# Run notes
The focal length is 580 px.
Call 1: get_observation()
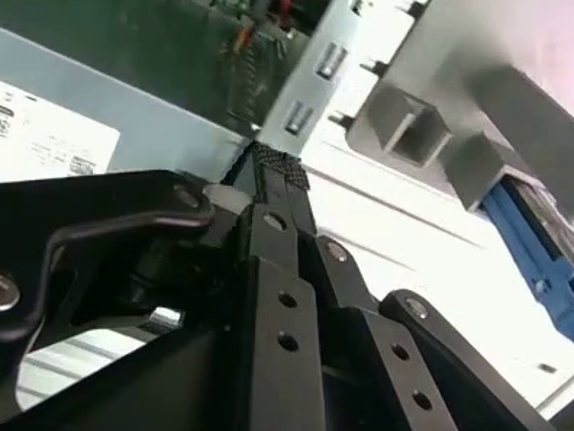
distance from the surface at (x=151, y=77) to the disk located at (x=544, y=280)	21.2 centimetres
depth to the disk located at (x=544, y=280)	29.4 centimetres
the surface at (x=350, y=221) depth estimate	42.3 centimetres
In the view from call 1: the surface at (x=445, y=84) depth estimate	36.6 centimetres
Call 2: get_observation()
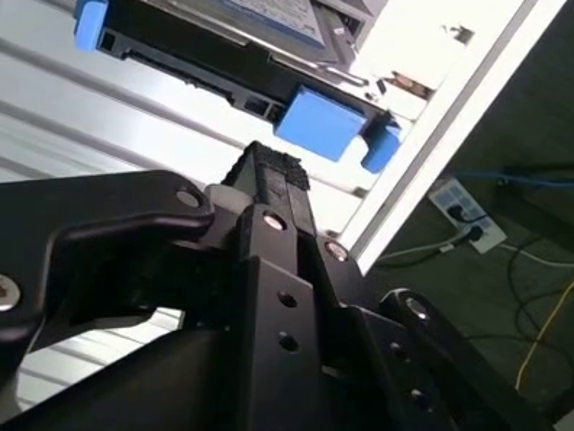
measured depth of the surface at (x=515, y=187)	137.3 centimetres
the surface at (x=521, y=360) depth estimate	171.9 centimetres
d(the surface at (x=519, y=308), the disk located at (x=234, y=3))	156.3 centimetres
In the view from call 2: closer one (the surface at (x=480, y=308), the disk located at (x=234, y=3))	the disk located at (x=234, y=3)
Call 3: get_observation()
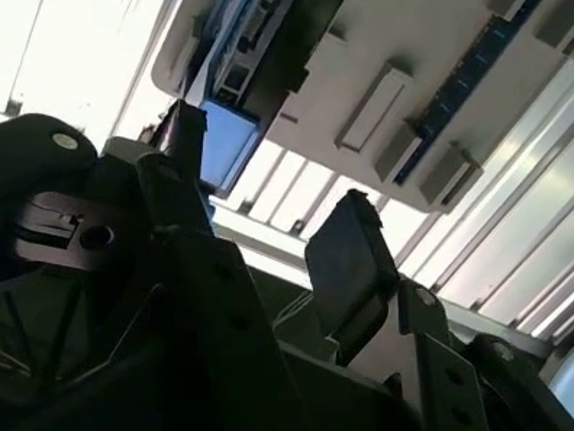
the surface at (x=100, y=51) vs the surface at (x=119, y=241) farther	the surface at (x=100, y=51)
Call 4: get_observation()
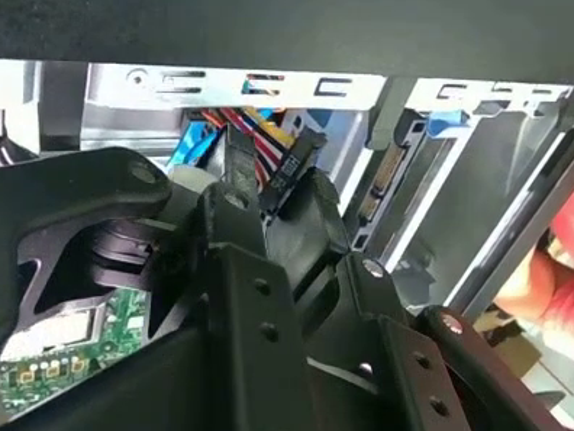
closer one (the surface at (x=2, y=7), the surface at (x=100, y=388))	the surface at (x=100, y=388)
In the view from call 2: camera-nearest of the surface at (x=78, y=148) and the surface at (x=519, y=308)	the surface at (x=78, y=148)
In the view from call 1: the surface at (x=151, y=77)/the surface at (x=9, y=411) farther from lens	the surface at (x=151, y=77)
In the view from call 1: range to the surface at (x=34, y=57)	19.2 centimetres
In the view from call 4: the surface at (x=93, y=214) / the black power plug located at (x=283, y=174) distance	6.9 centimetres
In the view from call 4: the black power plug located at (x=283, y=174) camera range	15.7 centimetres
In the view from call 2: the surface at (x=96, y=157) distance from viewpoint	37.7 centimetres
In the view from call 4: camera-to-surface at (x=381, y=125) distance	17.4 centimetres
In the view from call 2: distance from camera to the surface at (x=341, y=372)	10.0 centimetres
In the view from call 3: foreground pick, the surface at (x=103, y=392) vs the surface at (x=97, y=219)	the surface at (x=103, y=392)
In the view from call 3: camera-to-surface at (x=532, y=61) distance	34.7 centimetres
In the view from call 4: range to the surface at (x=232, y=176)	13.2 centimetres
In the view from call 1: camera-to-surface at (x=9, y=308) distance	6.9 centimetres
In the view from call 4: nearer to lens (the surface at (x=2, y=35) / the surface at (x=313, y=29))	the surface at (x=2, y=35)
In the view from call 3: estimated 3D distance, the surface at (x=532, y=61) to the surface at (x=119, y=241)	31.3 centimetres
